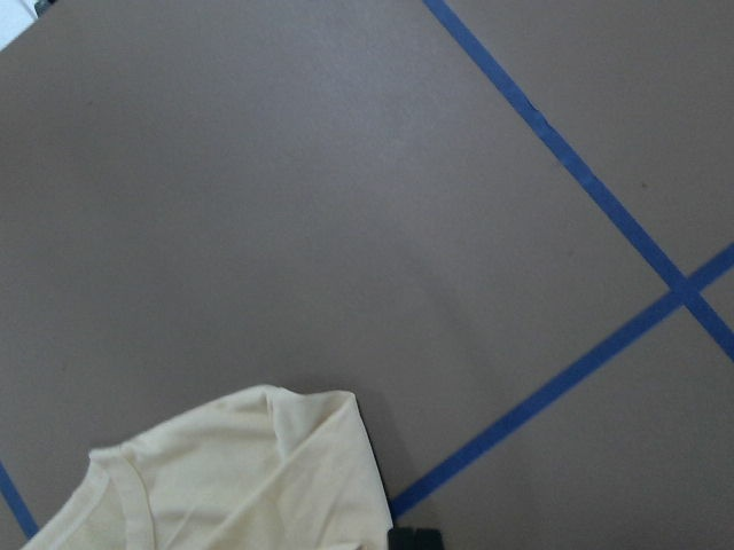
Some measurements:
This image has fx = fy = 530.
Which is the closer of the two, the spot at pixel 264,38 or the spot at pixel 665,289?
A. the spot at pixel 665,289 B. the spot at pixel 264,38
A. the spot at pixel 665,289
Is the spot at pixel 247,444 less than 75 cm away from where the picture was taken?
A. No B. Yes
B. Yes
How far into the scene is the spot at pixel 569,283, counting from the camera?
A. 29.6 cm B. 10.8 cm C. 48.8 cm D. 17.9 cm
A. 29.6 cm
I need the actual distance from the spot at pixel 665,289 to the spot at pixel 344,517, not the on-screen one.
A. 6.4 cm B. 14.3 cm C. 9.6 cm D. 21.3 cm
D. 21.3 cm
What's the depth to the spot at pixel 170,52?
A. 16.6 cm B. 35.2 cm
B. 35.2 cm
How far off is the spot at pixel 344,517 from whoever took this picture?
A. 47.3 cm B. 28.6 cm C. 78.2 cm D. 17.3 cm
B. 28.6 cm
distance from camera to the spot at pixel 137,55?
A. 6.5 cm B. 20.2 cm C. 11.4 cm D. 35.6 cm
D. 35.6 cm
